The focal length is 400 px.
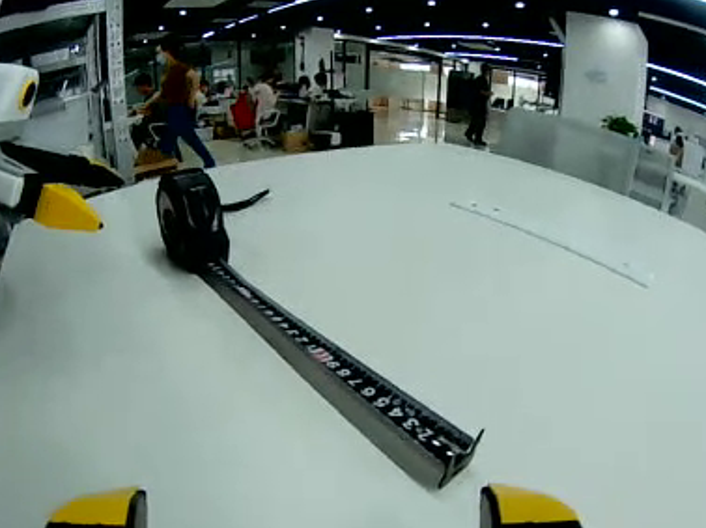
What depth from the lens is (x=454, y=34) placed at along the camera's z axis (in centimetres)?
542.8

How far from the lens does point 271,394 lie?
213 millimetres

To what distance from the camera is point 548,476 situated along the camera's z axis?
16.1 centimetres

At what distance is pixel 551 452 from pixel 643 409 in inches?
3.57

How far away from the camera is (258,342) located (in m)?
0.26

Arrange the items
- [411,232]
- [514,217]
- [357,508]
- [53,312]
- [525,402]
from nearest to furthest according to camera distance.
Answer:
[357,508] < [525,402] < [53,312] < [411,232] < [514,217]

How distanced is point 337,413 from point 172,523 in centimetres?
10.4

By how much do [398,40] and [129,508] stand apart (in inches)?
269.27

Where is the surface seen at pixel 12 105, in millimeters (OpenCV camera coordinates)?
(-254, -134, 200)

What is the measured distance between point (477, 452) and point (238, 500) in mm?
120

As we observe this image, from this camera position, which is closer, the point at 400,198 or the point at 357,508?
the point at 357,508

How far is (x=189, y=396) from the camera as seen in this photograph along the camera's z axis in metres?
0.21

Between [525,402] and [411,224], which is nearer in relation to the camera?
[525,402]

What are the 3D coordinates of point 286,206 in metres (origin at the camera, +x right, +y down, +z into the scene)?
(-0.089, -0.080, 0.532)

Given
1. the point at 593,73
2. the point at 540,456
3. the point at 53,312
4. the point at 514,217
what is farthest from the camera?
the point at 593,73

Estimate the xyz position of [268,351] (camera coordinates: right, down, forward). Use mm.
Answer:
(-55, 57, 248)

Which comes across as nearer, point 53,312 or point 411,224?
point 53,312

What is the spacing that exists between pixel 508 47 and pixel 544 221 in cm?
624.9

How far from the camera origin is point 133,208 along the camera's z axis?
21.77 inches

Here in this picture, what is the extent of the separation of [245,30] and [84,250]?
638.3cm

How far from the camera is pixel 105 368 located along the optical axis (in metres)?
0.22

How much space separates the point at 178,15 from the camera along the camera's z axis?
4.66 meters

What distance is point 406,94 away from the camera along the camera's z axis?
572.6 centimetres
